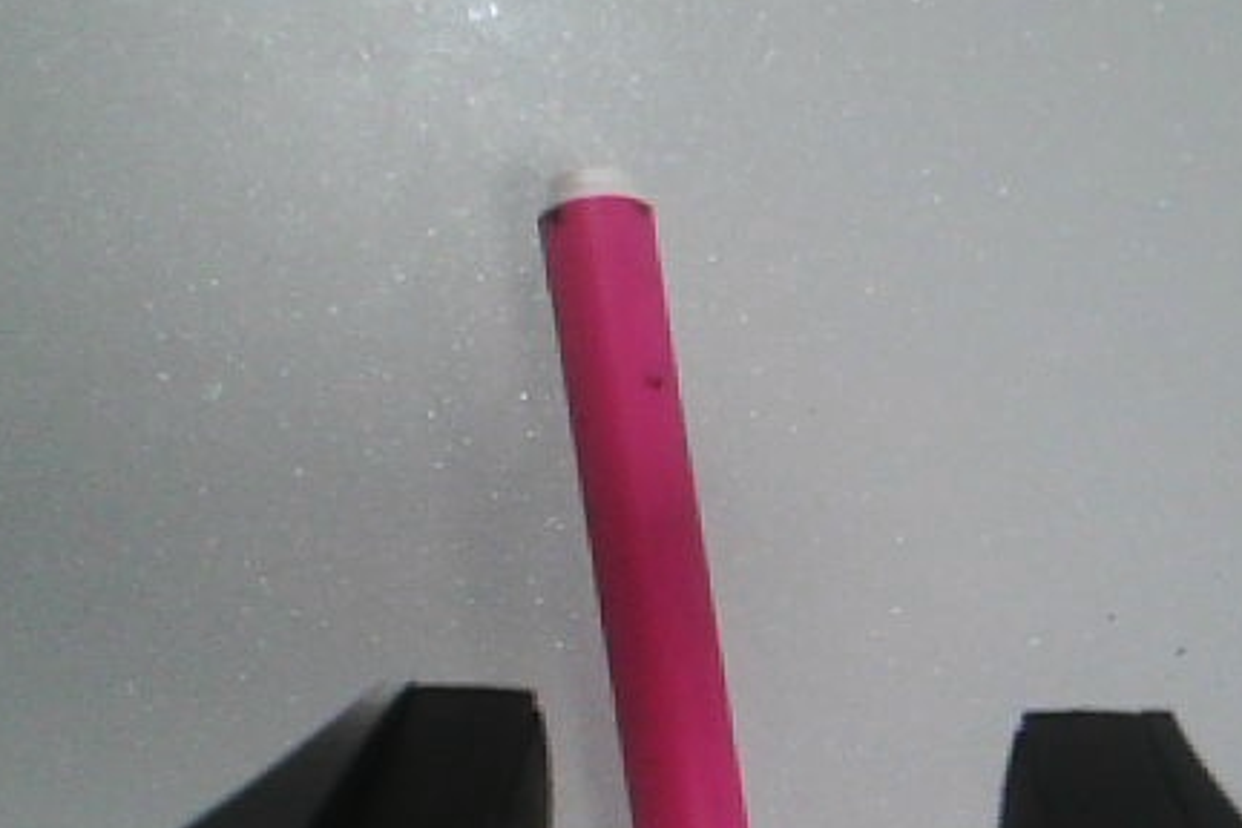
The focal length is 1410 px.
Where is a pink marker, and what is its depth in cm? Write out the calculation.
Pixel: (596, 228)
Edge pixels: (612, 682), (723, 664)
Apparent span = sqrt((723 - 612)^2 + (682 - 664)^2) = 112 px
Actual span: about 1.5 cm
Depth = focal length * actual span / apparent span = 1410 * 1.5 / 112 = 18.9 cm
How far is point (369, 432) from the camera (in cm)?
19.6
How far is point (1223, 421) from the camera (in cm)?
21.1
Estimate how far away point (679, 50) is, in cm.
20.7
